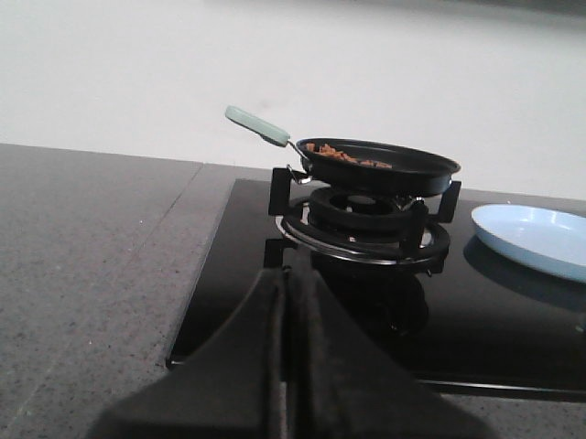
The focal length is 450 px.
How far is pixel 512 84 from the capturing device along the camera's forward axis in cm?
71.6

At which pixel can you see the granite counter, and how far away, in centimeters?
[92, 266], 35.6 centimeters

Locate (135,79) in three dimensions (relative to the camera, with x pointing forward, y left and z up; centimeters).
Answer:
(69.2, 24.3, 18.4)

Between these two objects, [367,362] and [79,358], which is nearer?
[367,362]

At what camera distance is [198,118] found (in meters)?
0.715

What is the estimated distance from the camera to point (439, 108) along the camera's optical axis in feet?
2.371

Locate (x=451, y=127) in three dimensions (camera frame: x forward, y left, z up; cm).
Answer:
(73.4, -25.7, 11.7)

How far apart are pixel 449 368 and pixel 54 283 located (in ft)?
0.896

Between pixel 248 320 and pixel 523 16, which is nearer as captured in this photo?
pixel 248 320

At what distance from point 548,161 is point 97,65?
74.1 centimetres

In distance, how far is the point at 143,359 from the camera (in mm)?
256

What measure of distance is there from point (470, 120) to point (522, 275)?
38.0 cm

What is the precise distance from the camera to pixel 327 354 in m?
0.076

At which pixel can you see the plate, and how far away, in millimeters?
(531,239), 500 millimeters

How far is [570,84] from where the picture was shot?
0.719 metres

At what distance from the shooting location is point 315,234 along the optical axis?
1.387ft

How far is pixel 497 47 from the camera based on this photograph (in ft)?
2.284

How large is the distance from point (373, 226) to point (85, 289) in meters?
0.249

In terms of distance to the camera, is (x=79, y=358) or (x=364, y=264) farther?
(x=364, y=264)
